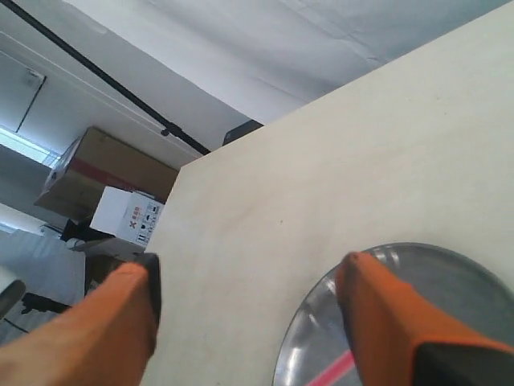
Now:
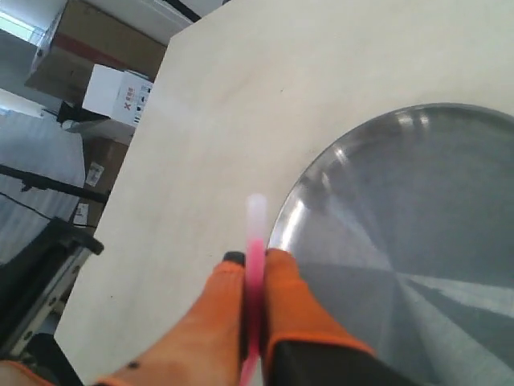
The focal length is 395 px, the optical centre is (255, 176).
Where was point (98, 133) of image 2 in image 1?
[101, 250]
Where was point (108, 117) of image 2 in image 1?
[113, 236]
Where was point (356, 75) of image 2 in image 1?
[343, 214]
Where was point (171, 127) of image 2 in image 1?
[179, 250]
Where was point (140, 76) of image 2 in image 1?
[147, 196]
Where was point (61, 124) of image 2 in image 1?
[65, 242]
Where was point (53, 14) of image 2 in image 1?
[70, 140]
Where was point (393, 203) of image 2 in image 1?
hidden
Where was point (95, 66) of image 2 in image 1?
[106, 188]
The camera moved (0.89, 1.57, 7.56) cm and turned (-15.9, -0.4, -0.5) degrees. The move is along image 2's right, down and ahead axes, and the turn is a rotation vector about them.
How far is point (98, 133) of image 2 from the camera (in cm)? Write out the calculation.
In image 1: (101, 250)
Lens distortion: small
Without the rotation = (101, 250) rotated by (15.9, 0.4, 0.5) degrees = (106, 138)
Disparity in x = 106 − 98 = 8 px, too small to triangulate
Depth ≈ 178.4 cm
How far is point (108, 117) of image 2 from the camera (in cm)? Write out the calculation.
In image 1: (113, 236)
Lens distortion: small
Without the rotation = (113, 236) rotated by (15.9, 0.4, 0.5) degrees = (116, 124)
Disparity in x = 116 − 108 = 8 px, too small to triangulate
Depth ≈ 160.9 cm
